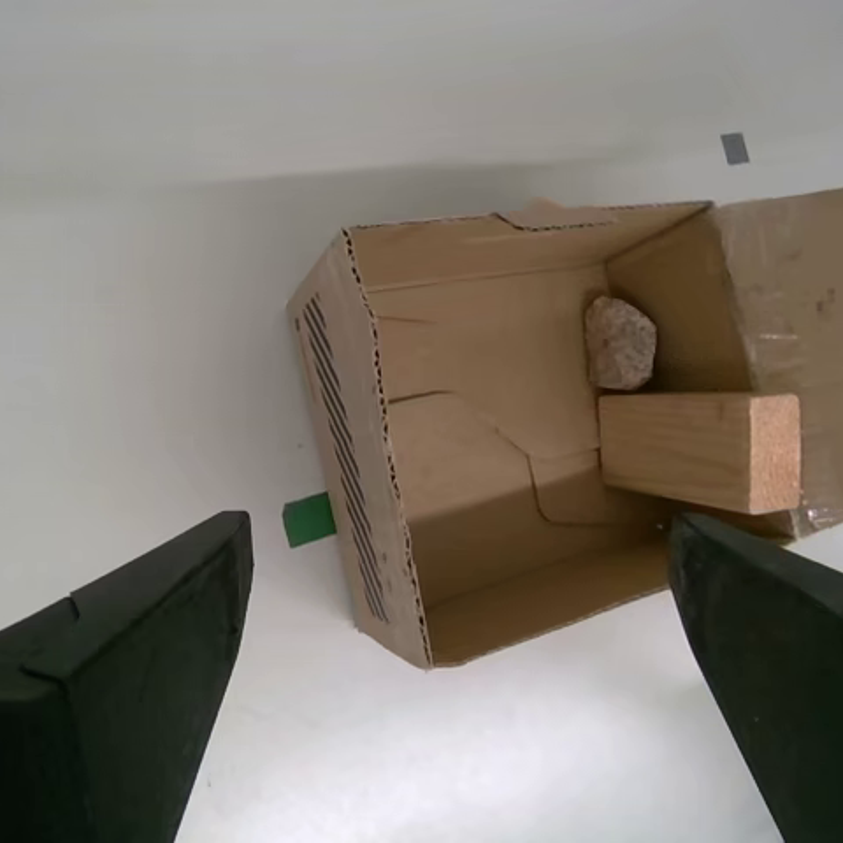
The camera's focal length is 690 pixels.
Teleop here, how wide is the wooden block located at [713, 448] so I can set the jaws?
60 mm

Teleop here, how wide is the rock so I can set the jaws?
43 mm

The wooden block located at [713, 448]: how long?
123 mm

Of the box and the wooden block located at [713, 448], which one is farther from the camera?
The box

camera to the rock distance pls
448 mm

